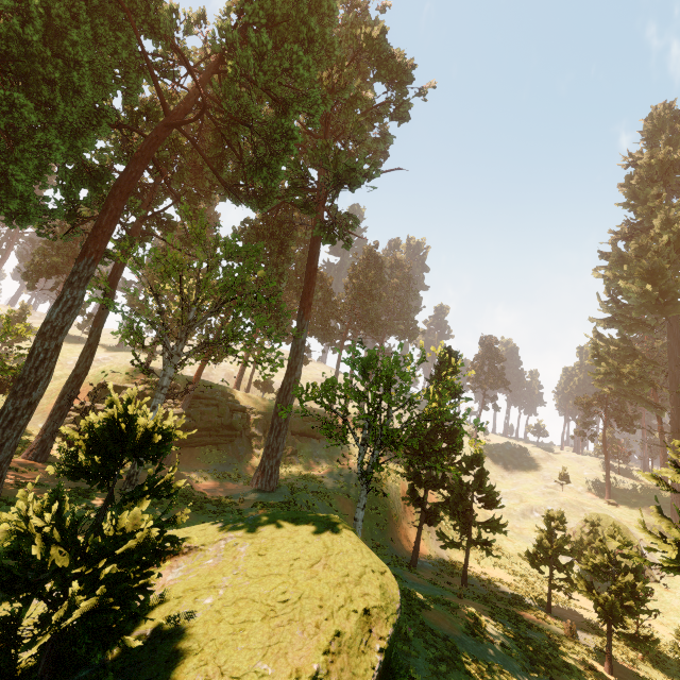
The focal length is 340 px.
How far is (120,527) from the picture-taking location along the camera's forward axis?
5289 millimetres

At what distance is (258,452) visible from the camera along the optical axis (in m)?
36.5

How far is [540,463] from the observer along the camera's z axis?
213ft

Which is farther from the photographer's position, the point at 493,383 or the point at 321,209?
the point at 493,383

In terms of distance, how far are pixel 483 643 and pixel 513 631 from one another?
15.1 feet

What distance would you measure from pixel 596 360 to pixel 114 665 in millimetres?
58296

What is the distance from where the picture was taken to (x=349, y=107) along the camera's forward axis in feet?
90.9

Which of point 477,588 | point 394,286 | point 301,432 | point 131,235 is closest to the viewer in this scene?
point 477,588

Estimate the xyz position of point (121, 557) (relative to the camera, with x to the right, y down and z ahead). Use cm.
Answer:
(-273, 271, 425)

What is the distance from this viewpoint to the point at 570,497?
44.2 m

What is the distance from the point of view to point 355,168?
20.4 m

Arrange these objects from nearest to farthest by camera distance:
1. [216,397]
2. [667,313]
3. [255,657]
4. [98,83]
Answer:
[255,657]
[98,83]
[216,397]
[667,313]

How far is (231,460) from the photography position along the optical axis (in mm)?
34219

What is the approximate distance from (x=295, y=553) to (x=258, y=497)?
65.3ft

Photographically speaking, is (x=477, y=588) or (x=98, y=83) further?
(x=477, y=588)

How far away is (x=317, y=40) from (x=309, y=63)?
48.0 inches

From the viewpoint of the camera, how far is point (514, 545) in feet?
110

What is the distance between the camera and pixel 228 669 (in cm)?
404

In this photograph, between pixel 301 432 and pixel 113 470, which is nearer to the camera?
pixel 113 470

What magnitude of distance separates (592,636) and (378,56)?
40.5m

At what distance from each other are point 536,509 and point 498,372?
3355cm

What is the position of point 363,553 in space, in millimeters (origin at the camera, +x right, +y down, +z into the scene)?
(463, 4124, 6582)

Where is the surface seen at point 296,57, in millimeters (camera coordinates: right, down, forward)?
(-2424, -15894, 19156)
